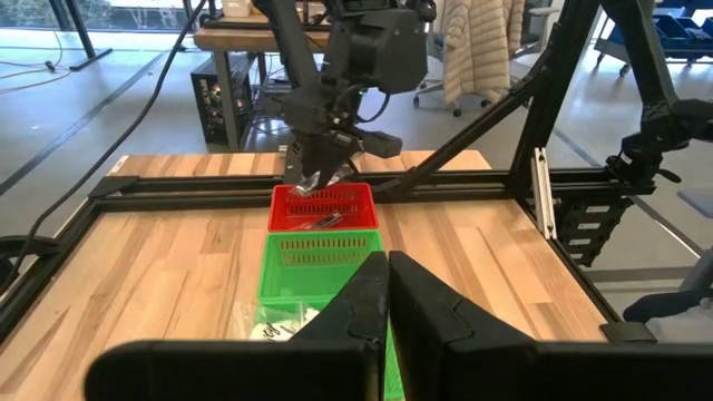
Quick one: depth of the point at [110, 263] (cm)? 50.3
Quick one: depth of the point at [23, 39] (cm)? 385.9
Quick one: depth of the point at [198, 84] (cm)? 224.7
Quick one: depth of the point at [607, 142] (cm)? 274.6
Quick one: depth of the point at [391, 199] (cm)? 64.6
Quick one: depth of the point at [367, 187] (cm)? 57.3
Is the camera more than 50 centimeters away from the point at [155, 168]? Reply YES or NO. YES.
